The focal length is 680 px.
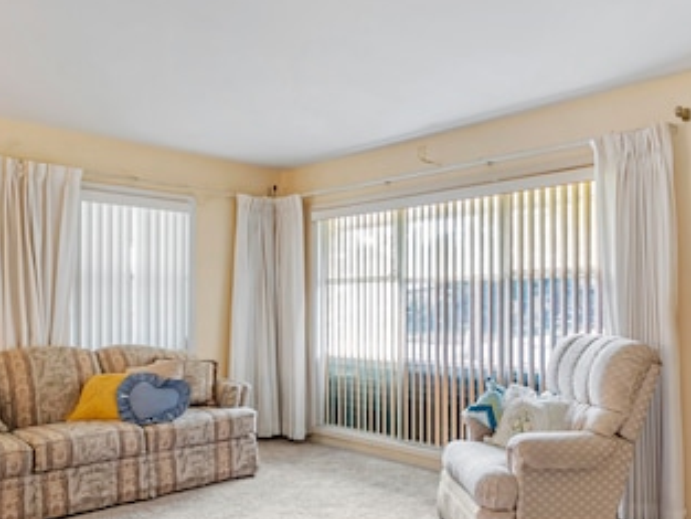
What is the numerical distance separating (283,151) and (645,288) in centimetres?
323

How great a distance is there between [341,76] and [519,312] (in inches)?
74.5

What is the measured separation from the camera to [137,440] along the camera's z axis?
4325 mm

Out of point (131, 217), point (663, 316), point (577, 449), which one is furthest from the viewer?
point (131, 217)

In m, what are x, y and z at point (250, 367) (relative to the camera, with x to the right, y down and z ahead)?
(-0.84, 0.98, 6.13)

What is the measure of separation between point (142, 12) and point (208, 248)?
9.76 ft

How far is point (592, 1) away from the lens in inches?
119

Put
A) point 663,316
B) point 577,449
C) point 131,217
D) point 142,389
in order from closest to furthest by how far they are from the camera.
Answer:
point 577,449
point 663,316
point 142,389
point 131,217

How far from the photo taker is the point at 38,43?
144 inches

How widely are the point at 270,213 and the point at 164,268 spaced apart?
1107mm

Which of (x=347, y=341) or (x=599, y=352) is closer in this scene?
(x=599, y=352)

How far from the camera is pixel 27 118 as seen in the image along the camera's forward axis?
4995mm

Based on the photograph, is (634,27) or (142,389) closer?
(634,27)

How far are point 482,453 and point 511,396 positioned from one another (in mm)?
470

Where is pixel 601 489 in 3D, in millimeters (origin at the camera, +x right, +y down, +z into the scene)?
(1241, 1113, 3134)

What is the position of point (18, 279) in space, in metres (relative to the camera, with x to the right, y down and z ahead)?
(-2.23, 0.16, 4.88)

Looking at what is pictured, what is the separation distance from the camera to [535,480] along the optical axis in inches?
121

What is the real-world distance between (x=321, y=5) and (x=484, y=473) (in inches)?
89.3

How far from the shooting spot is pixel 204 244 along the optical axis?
6.04 metres

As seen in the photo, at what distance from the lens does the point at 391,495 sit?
433 cm

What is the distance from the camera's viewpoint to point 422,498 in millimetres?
4259

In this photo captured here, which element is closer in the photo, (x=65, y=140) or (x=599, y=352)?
(x=599, y=352)

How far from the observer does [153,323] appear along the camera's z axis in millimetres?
5669
